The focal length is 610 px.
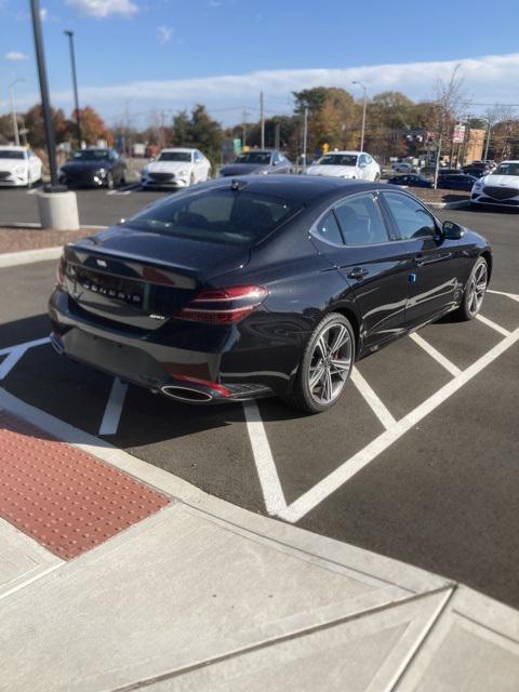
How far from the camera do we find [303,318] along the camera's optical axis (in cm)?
382

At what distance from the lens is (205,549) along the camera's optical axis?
2.84 m

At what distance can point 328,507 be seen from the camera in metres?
3.23

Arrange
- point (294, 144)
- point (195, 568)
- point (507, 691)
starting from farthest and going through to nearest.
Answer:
1. point (294, 144)
2. point (195, 568)
3. point (507, 691)

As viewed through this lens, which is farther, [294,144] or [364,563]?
[294,144]

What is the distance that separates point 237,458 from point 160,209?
203cm

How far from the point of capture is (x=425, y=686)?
214 cm

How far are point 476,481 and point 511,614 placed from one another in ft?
3.57

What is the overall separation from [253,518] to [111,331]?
4.78ft

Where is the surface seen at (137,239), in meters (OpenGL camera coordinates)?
(-0.80, 0.70, -4.03)

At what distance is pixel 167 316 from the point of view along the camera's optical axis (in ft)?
11.6

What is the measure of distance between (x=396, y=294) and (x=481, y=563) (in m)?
2.47

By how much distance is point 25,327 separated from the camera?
6.12 m

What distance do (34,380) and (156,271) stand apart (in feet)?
5.99

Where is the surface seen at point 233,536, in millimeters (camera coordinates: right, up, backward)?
(-128, -924, -2951)

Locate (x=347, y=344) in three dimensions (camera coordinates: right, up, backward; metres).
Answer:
(0.63, 0.01, -4.39)

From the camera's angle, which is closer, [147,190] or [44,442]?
[44,442]

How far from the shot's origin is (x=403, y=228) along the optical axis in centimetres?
509

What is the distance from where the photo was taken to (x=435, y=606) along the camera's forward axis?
98.1 inches

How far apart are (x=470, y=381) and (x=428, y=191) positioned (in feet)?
66.9

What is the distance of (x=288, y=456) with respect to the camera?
3.76 meters

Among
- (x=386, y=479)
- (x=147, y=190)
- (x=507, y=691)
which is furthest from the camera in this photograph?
(x=147, y=190)

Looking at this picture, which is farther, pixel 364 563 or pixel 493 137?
pixel 493 137
